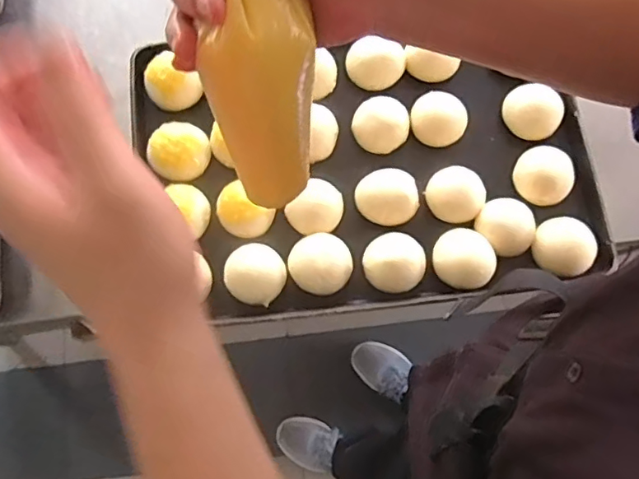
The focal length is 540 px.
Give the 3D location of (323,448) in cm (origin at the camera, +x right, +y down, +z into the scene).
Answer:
(0.8, 51.1, 132.0)

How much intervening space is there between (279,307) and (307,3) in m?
0.44

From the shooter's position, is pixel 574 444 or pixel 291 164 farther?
pixel 291 164

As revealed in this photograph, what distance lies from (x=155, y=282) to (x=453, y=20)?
0.729 feet

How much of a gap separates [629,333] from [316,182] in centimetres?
46.5

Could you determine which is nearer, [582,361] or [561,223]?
[582,361]

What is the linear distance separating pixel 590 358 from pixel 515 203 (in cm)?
45.2

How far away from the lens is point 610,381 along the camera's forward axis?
0.855 feet

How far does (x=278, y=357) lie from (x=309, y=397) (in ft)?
0.48

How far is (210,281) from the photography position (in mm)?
668

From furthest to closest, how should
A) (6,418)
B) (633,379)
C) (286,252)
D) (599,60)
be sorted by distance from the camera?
(6,418)
(286,252)
(599,60)
(633,379)

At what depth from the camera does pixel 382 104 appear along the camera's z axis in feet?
2.38

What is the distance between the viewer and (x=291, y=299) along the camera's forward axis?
67.8 cm

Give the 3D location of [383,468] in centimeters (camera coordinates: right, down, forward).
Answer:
(8.7, 31.6, 74.7)

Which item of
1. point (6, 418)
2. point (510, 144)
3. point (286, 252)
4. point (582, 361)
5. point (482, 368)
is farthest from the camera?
point (6, 418)

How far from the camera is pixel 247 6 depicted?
271 millimetres

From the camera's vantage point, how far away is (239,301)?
668 mm

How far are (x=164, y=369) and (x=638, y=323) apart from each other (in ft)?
0.76

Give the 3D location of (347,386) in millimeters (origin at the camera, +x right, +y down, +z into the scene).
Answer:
(82, 428, 1578)

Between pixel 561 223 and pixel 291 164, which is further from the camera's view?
pixel 561 223

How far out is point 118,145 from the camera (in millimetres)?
223

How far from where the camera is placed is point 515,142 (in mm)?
759

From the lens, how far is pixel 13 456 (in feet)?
4.73
